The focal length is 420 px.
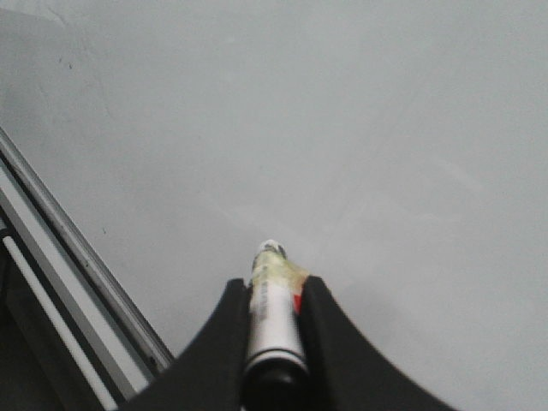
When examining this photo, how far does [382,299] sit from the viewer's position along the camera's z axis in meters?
0.205

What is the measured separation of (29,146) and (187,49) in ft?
0.774

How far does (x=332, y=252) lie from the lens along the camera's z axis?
0.719 ft

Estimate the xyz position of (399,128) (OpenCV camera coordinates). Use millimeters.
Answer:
(56, -31, 194)

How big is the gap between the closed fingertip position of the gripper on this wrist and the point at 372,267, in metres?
0.100

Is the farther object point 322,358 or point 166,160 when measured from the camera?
point 166,160

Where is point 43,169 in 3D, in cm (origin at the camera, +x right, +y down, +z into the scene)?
(-22.1, -2.6, 39.9)

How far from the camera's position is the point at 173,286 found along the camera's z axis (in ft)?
0.982

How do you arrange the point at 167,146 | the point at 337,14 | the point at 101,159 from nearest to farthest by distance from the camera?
the point at 337,14, the point at 167,146, the point at 101,159

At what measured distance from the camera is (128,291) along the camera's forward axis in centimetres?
33.3

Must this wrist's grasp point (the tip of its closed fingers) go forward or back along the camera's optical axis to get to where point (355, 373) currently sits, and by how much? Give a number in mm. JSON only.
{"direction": "back", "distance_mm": 47}

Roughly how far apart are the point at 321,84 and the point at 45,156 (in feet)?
0.982

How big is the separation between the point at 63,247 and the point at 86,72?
17.4 cm

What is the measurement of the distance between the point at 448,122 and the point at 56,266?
1.200 ft

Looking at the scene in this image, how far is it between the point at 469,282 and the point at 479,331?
0.069 ft

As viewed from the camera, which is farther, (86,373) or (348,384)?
(86,373)

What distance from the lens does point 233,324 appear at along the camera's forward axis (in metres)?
0.087

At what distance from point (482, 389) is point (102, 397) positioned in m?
0.325

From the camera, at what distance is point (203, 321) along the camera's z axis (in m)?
0.283

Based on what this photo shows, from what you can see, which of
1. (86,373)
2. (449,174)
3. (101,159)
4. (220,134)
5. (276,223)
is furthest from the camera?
(86,373)

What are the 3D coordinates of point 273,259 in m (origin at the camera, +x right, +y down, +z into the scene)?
(-0.002, 0.023, 0.157)

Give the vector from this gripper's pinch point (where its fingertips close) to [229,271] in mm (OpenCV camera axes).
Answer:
(-31, 15, 148)

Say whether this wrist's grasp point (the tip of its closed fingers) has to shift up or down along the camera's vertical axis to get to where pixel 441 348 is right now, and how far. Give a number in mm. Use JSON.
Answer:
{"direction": "down", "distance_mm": 36}

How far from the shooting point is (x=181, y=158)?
28.3cm

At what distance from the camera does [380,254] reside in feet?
0.668

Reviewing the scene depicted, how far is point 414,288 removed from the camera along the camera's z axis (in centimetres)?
19.5

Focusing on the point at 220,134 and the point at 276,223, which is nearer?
the point at 276,223
